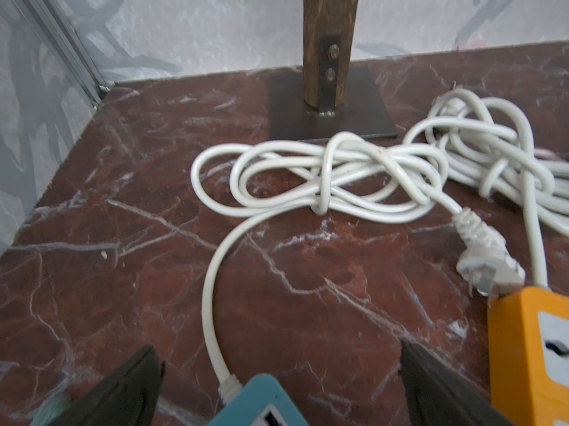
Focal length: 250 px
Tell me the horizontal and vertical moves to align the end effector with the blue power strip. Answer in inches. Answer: Correction is 0.3 inches to the left and 1.9 inches down.
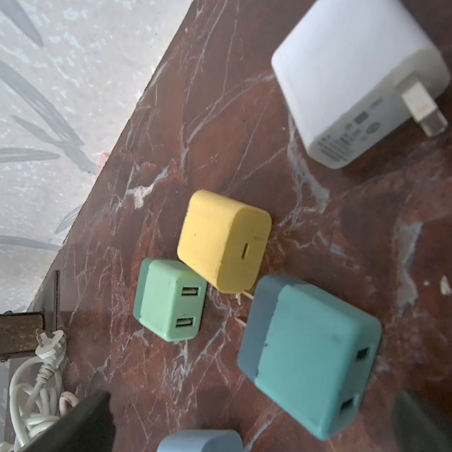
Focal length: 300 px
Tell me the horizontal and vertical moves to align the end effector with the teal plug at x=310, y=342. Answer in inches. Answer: Correction is 0.8 inches to the right and 0.3 inches up.
